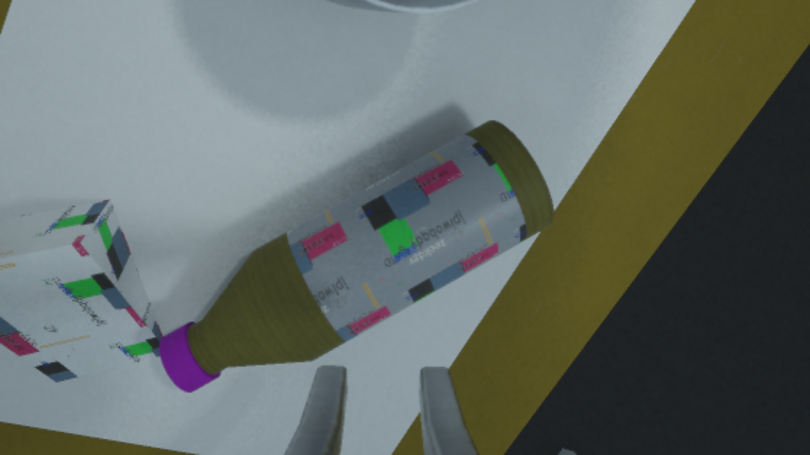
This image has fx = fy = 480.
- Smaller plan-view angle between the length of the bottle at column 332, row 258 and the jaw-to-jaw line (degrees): 26°
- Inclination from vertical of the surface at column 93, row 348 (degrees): 63°
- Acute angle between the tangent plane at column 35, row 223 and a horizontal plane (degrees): 90°
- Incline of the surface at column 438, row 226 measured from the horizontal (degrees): 25°
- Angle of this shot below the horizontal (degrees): 60°
